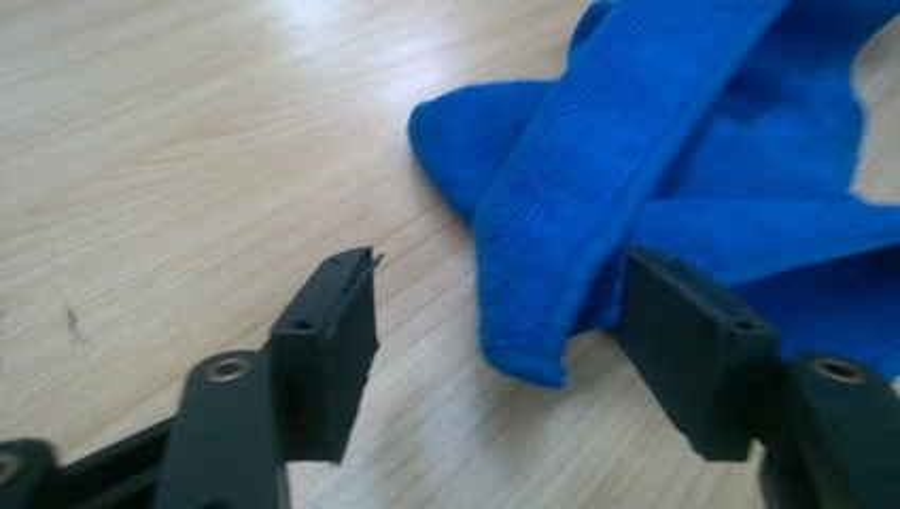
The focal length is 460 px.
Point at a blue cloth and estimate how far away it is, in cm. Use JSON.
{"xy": [580, 158], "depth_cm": 13.7}
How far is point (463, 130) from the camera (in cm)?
17.4
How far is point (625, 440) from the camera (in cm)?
12.5
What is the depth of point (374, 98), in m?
0.214
